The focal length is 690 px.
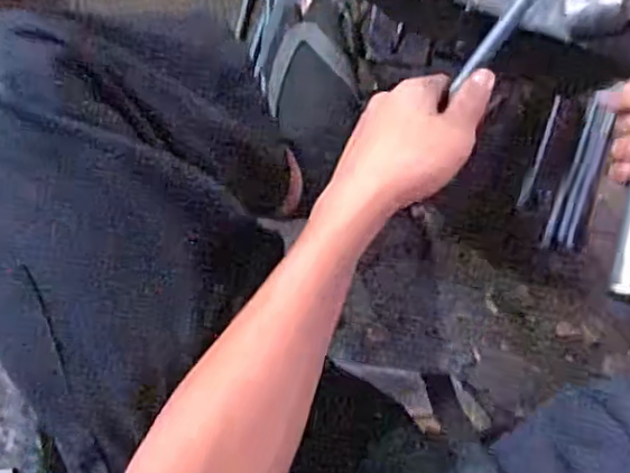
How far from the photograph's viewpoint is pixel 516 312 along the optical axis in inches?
37.19

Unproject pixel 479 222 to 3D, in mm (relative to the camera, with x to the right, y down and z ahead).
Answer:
(212, -16, 942)

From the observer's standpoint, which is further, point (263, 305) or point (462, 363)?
point (462, 363)

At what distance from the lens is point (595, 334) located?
0.94 metres

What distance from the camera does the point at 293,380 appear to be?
399mm

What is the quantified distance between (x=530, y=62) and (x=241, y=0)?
0.38 m

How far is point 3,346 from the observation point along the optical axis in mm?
403

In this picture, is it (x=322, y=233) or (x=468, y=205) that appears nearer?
(x=322, y=233)

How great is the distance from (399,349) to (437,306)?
7.7cm

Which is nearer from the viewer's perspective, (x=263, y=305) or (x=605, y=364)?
(x=263, y=305)

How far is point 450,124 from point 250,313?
175mm

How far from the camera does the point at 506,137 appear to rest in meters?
0.92

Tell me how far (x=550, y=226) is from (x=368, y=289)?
24.5 cm

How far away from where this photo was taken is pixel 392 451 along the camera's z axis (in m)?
0.49

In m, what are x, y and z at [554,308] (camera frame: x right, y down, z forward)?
(0.307, 0.096, 0.939)

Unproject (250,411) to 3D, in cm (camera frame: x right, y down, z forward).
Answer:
(-3.6, 9.9, 38.1)

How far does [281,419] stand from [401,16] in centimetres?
50.4

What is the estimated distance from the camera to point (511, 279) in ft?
3.10

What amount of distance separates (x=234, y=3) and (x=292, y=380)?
0.68m

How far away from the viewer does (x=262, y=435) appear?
15.10 inches

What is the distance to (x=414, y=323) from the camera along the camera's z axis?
0.95m
